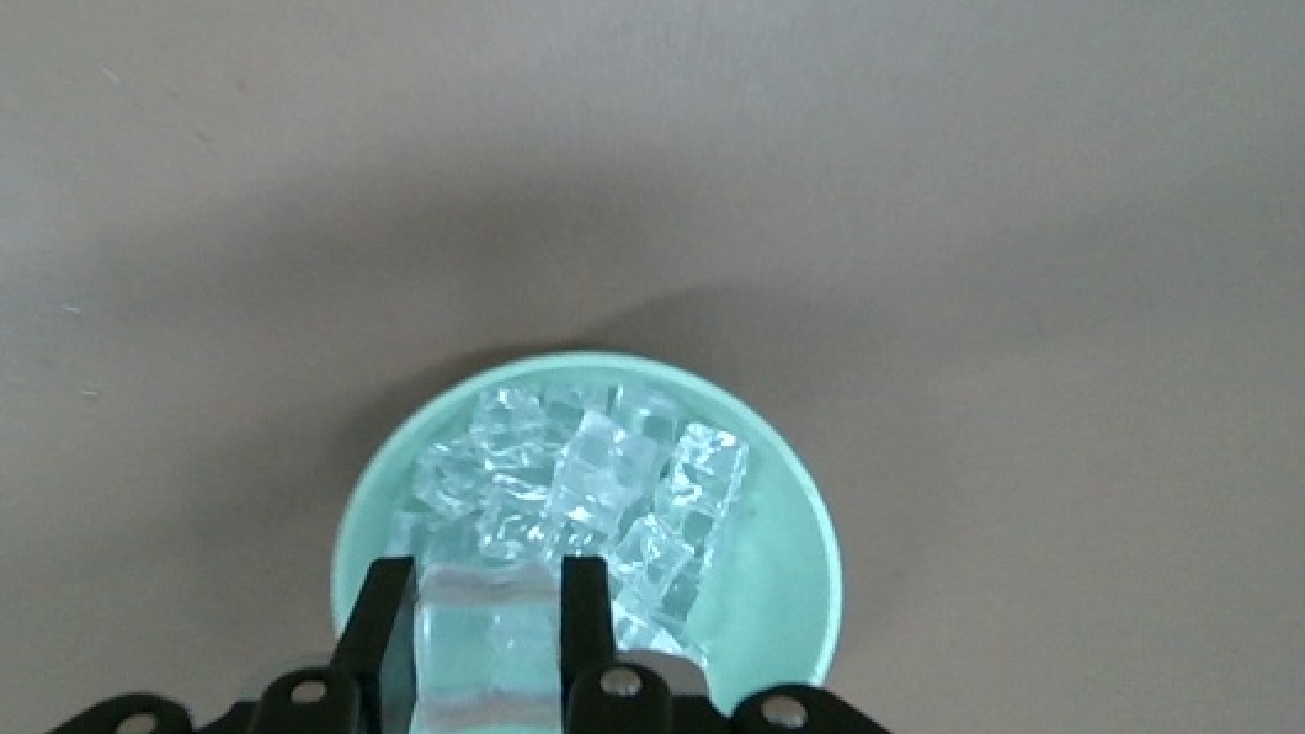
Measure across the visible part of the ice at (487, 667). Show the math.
Real span ~ 2.6 cm
Edge pixels: (487, 570), (487, 725)
Span in pixels = 725 - 570 = 155 px
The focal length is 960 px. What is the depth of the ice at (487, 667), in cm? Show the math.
Depth = focal length * real span / span in pixels = 960 * 2.6 / 155 = 16.1 cm
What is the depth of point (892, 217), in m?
0.284
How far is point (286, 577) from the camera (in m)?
0.310
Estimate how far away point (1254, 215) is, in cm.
28.0
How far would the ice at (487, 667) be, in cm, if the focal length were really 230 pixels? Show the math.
Depth = focal length * real span / span in pixels = 230 * 2.6 / 155 = 3.9 cm
